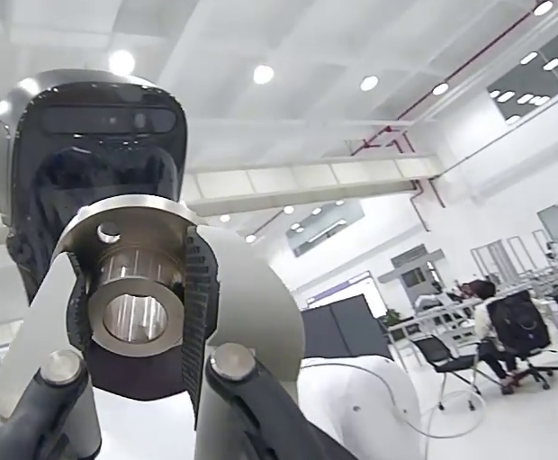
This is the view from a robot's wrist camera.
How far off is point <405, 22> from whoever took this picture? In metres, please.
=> 5.03 metres
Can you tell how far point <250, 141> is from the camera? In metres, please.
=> 5.75 metres
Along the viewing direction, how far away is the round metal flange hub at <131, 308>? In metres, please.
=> 0.13 metres
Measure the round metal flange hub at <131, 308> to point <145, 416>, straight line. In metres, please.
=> 0.18 metres
